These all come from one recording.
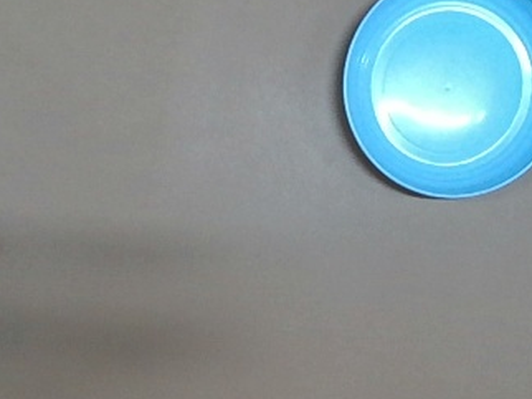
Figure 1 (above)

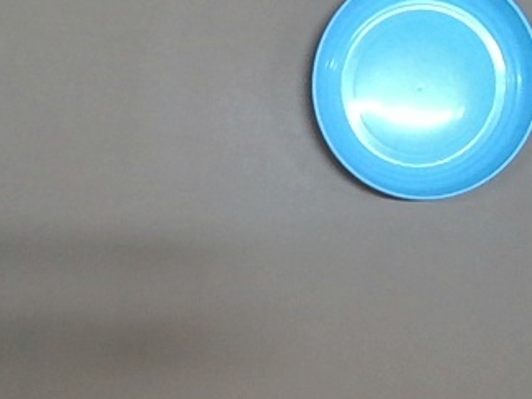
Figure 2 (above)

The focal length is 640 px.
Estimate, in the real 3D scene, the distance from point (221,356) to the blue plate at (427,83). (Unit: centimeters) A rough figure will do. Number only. 31
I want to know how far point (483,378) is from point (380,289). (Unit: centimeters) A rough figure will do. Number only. 13
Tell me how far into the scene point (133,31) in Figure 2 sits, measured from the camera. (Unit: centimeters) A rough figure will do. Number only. 57
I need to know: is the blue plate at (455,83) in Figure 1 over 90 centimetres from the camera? no
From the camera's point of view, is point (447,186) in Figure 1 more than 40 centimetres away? yes
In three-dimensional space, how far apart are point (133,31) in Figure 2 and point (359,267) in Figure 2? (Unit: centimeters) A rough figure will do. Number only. 29
